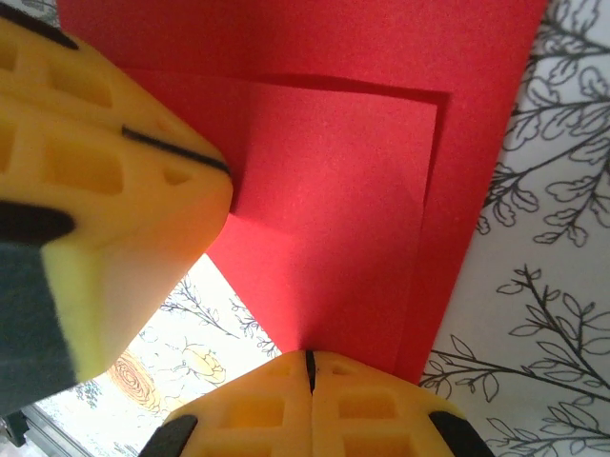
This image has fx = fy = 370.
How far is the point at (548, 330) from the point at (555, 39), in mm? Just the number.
45
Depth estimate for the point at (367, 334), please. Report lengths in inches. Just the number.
3.1
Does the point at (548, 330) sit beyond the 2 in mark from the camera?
yes
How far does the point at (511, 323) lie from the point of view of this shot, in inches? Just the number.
2.5
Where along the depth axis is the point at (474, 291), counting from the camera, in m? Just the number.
0.065
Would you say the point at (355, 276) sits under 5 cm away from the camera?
no
